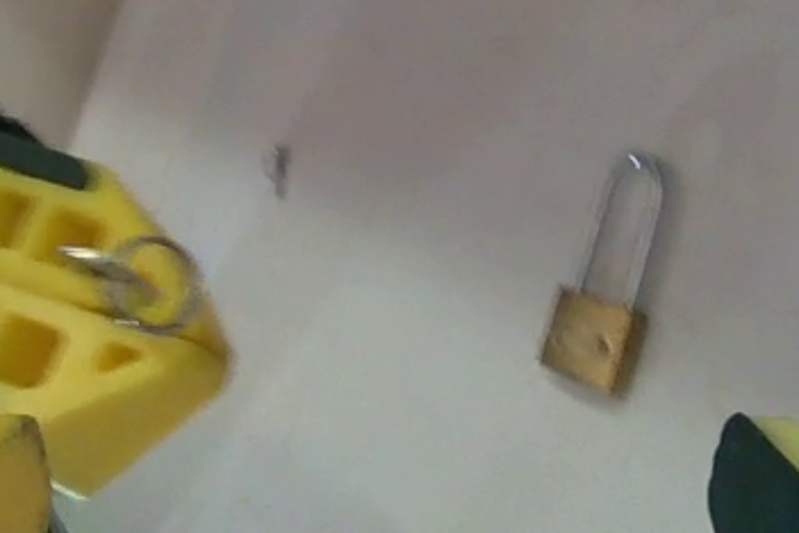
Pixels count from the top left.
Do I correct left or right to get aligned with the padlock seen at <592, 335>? right
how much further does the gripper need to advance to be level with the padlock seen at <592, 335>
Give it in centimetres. about 14.5 cm
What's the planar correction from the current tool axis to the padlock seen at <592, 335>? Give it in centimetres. right: 6.4 cm, down: 10.0 cm
